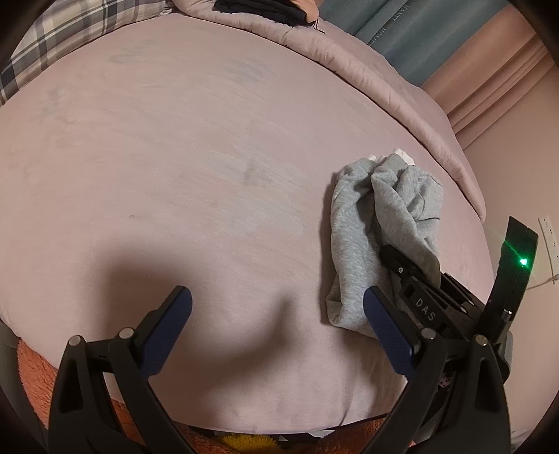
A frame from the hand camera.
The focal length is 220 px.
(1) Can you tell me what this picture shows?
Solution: A black robot gripper with dark bluish pads on its jaws is in front of a folded grey piece of fabric on a pink sheet, with curtains behind.
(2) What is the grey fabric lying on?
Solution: It is lying on a bed covered with a pink sheet.
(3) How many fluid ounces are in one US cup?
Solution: 8 fluid ounces
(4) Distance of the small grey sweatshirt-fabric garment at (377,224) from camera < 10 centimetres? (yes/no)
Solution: No.
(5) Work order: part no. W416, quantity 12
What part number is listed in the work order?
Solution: The part number is W416.
